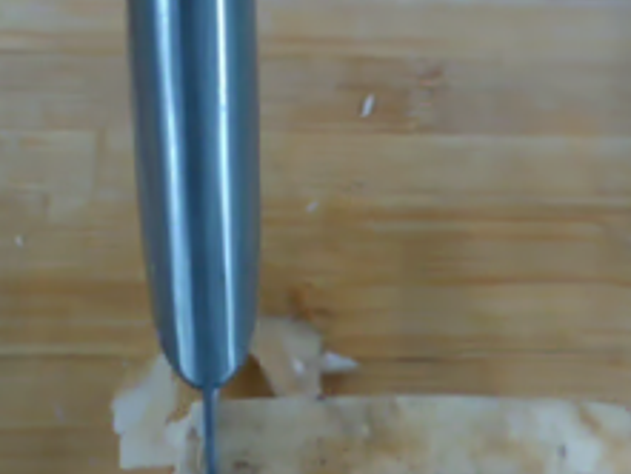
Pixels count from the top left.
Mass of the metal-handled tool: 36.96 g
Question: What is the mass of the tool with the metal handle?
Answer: The metal-handled tool has a mass of 36.96 g.

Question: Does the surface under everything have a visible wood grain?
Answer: Yes, it has a visible wood grain.

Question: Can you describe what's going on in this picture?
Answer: A shiny metal handle, probably a knife's, points down from the top of the view, with a thin metal edge at its lower end. Beneath it, along the bottom, is a long pale item with brownish patches that may be food. Pale scraps and a few tiny white bits lie around it on a light brown wooden surface.

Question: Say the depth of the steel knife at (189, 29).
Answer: 15.7 centimetres

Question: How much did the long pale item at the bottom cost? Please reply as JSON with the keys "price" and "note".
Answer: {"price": null, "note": "The price can't be told from the photo."}

